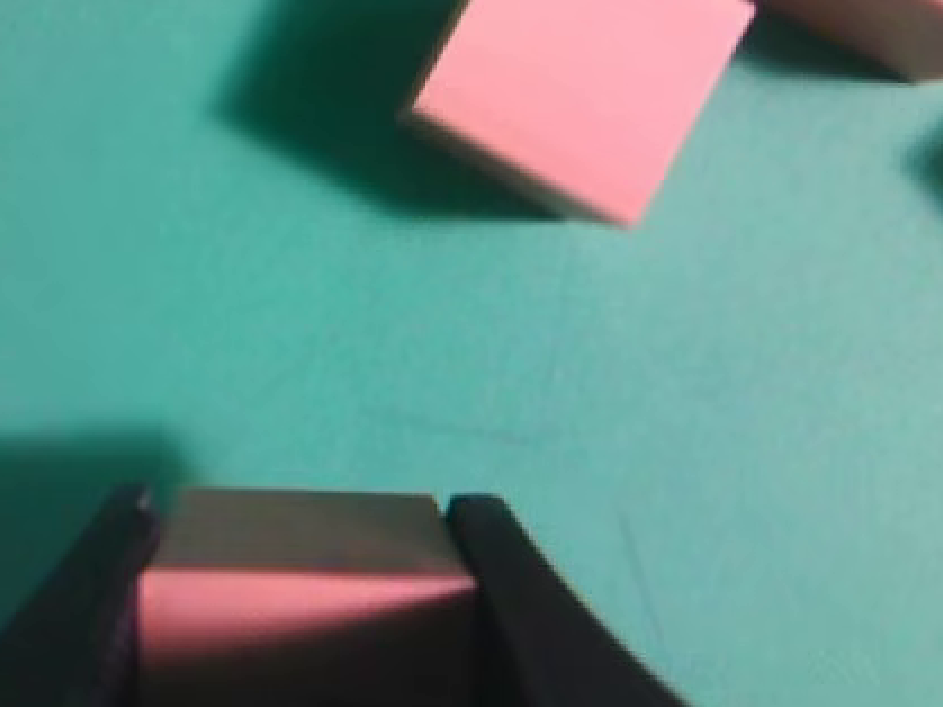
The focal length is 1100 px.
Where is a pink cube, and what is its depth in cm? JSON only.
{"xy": [581, 61], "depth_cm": 12.8}
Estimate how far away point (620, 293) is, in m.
0.16
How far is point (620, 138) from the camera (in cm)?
12.9
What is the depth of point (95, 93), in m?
0.16
